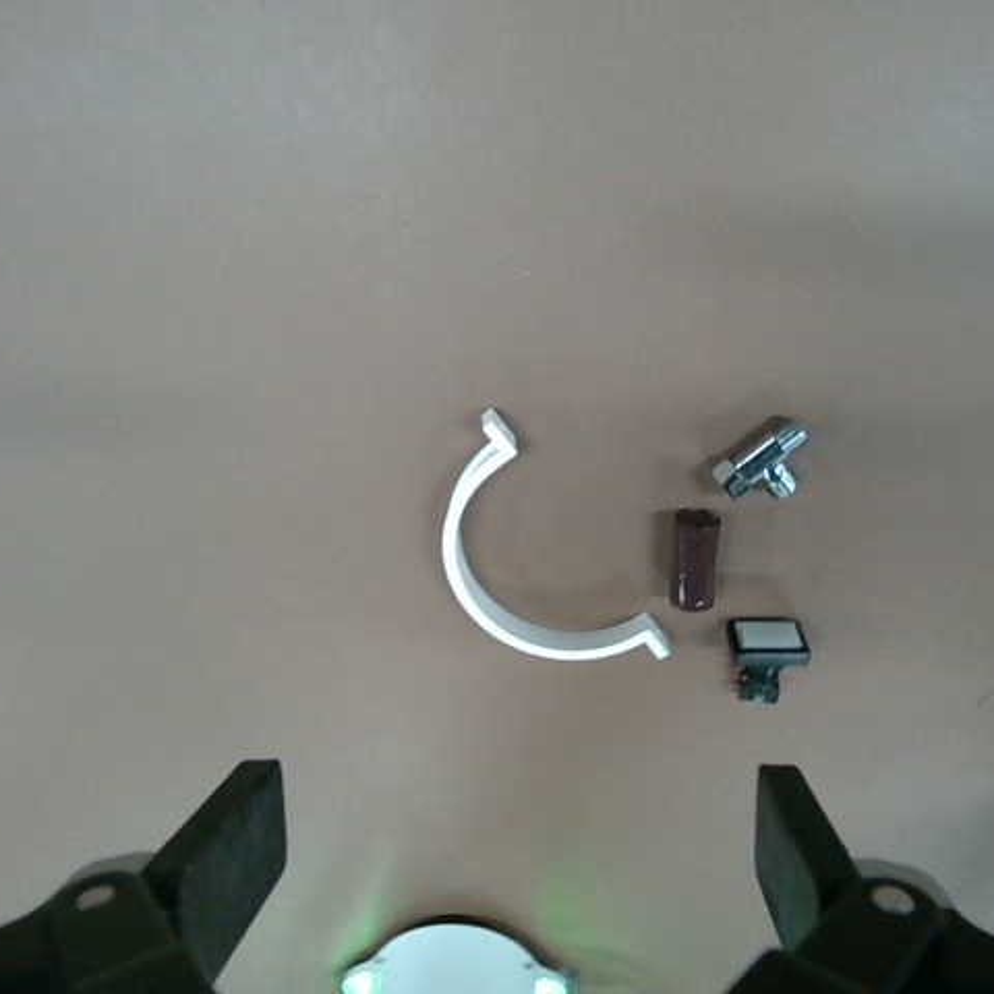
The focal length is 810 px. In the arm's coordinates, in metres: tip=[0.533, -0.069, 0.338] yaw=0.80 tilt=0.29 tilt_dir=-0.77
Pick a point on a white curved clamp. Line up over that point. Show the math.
White curved clamp: pixel (551, 642)
Going straight down, the gripper lands at: (550, 396)
Offset right in the picture: about -0.003 m
Offset up in the picture: about -0.168 m
Picture right, in the arm's axes = (cos(yaw), sin(yaw)) = (cos(0.80), sin(0.80)) = (0.697, 0.717)
Picture up, in the arm's axes = (-sin(yaw), cos(yaw)) = (-0.717, 0.697)
Move = offset right * picture right + offset up * picture up = -0.003 * (0.697, 0.717) + (-0.168) * (-0.717, 0.697) = (0.118, -0.119) m
Goal = tip + move = (0.533, -0.069) + (0.118, -0.119) = (0.651, -0.188) m
Distance to move = sqrt(0.118^2 + (-0.119)^2) = 0.168 m
Lined up before the move (within 0.02 m)? 0.168 >= 0.02, so no
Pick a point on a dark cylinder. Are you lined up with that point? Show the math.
Dark cylinder: pixel (694, 522)
Going straight down, the gripper lands at: (550, 396)
Offset right in the picture: about 0.087 m
Offset up in the picture: about -0.077 m
Picture right, in the arm's axes = (cos(yaw), sin(yaw)) = (cos(0.80), sin(0.80)) = (0.697, 0.717)
Picture up, in the arm's axes = (-sin(yaw), cos(yaw)) = (-0.717, 0.697)
Move = offset right * picture right + offset up * picture up = 0.087 * (0.697, 0.717) + (-0.077) * (-0.717, 0.697) = (0.116, 0.009) m
Goal = tip + move = (0.533, -0.069) + (0.116, 0.009) = (0.649, -0.060) m
Distance to move = sqrt(0.116^2 + 0.009^2) = 0.116 m
Lined up (within 0.02 m)? 0.116 >= 0.02, so no
